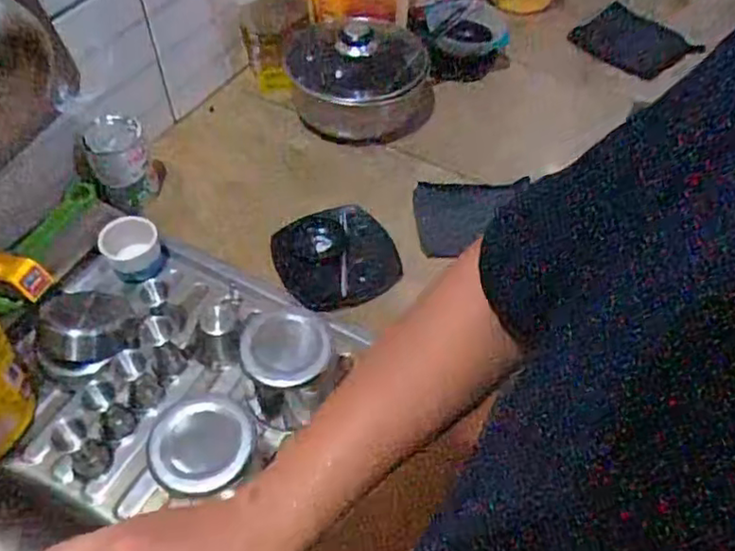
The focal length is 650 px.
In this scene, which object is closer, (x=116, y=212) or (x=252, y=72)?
(x=116, y=212)

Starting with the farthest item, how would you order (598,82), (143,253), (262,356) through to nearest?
1. (598,82)
2. (143,253)
3. (262,356)

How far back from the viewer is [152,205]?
90.4 cm

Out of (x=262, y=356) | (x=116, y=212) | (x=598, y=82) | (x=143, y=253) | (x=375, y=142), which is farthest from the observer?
(x=598, y=82)

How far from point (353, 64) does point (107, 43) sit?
34.8 centimetres

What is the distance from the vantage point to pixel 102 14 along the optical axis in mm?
809

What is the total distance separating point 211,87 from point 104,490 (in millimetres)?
678

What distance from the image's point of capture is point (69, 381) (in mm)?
720

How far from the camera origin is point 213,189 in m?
0.937

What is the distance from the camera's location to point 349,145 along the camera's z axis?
96.9cm

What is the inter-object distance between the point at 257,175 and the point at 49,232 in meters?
0.286

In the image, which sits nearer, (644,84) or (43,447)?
(43,447)

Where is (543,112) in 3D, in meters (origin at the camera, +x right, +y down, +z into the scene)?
(0.302, -0.280, 1.108)

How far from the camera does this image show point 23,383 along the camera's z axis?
689 mm

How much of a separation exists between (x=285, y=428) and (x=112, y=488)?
18.5cm

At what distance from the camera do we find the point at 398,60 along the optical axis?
3.360 ft

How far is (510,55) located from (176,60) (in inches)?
22.09

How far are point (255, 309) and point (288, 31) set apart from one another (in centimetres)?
45.3

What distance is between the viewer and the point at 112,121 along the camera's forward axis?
2.744 feet

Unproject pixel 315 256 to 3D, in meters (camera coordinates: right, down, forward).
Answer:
(-0.065, -0.024, 0.825)

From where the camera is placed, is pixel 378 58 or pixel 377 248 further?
pixel 378 58

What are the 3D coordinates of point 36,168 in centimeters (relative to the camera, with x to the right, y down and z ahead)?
(-40.2, -13.0, 80.2)

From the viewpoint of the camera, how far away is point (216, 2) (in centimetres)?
98.5
